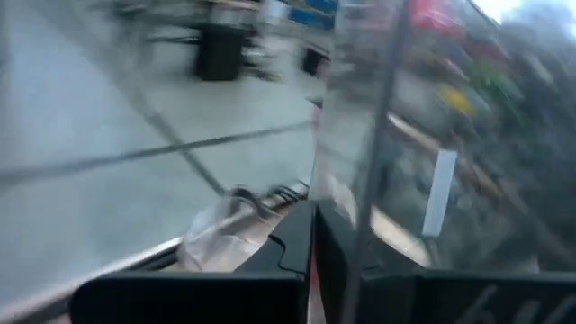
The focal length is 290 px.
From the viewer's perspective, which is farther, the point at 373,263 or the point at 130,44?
the point at 130,44

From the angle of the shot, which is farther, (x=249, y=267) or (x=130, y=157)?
(x=130, y=157)

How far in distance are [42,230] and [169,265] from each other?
1355mm

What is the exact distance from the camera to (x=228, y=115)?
9.488 ft

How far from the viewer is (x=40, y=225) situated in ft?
4.623

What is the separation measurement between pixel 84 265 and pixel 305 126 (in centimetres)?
233.6

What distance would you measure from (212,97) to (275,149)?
1.040 metres

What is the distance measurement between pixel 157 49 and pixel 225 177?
6.979 ft

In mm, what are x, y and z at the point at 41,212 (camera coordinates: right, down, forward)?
(-1261, 246, 1464)

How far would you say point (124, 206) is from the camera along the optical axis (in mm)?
1656

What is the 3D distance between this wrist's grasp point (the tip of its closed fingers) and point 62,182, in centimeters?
203.0

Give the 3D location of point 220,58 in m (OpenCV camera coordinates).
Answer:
(-0.830, -1.256, 3.457)

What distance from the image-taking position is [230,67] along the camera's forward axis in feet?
11.848

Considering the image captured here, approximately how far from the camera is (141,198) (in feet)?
5.717

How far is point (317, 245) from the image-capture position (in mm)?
91

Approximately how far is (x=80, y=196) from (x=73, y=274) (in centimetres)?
50.7

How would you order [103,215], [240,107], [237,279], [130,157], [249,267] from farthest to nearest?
[240,107] > [130,157] > [103,215] > [249,267] > [237,279]

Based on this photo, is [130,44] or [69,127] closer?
[69,127]

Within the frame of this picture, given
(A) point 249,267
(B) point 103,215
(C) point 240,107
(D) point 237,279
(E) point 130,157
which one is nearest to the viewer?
(D) point 237,279

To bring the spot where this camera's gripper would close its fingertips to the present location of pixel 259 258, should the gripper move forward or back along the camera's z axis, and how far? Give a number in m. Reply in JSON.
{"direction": "back", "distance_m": 0.046}

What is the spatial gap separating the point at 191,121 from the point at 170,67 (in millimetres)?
1146

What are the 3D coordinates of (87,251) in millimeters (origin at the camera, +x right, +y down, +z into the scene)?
(-962, 414, 1373)

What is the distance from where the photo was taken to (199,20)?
326.6 cm

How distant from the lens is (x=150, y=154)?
2090mm

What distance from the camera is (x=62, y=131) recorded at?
1960mm

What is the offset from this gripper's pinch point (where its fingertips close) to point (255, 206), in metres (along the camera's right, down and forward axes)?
(-0.083, 0.069, 0.504)

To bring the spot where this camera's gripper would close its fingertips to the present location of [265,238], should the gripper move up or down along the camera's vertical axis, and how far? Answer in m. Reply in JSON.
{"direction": "down", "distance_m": 0.131}
